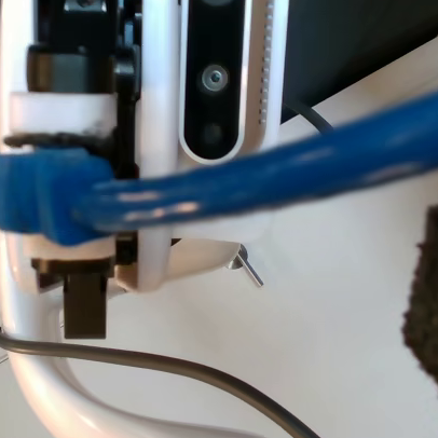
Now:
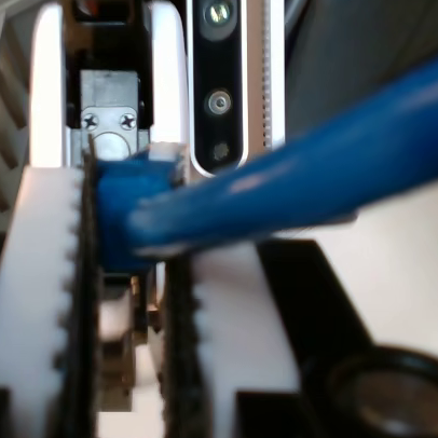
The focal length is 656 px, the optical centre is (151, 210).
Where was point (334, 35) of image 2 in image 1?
[306, 11]
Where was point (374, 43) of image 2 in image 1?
[344, 23]
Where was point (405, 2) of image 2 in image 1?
out of view
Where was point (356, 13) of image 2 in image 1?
out of view
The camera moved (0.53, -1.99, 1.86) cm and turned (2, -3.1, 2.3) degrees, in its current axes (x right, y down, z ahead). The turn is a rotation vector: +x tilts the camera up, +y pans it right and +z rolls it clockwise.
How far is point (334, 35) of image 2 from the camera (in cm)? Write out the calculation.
Same point in image 1: (306, 11)
Lens distortion: small
With the camera's turn undone = (306, 11) rotated by (-2, 3.1, -2.3) degrees = (334, 26)
Shift in y = 26 - 35 = -9 px, too small to triangulate
Depth ≈ 119.3 cm
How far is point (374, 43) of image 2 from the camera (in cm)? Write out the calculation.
Same point in image 1: (344, 23)
Lens distortion: small
With the camera's turn undone = (344, 23) rotated by (-2, 3.1, -2.3) degrees = (374, 36)
Shift in y = 36 - 43 = -7 px, too small to triangulate
Depth ≈ 136.3 cm
